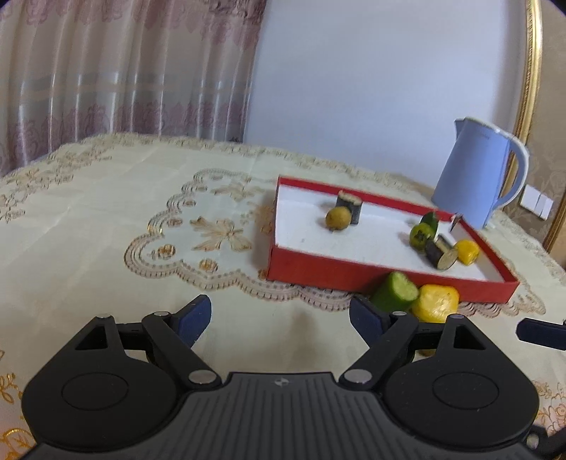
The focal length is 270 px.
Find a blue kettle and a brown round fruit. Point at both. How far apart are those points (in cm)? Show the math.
Blue kettle: pixel (477, 177), depth ≈ 44.1 cm
Brown round fruit: pixel (338, 218), depth ≈ 30.4 cm
Gap in the image plane ≈ 36.7 cm
Depth gap = 44.1 − 30.4 = 13.7 cm
Straight-line distance = √(gap in the image plane² + depth gap²) = √(36.7² + 13.7²) = 39.2 cm
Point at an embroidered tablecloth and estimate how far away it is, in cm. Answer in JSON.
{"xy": [142, 212], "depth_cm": 27.9}
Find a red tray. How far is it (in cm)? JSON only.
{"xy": [318, 274], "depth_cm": 21.5}
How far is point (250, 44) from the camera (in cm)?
107.1
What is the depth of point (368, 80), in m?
1.010
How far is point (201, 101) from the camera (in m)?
1.039
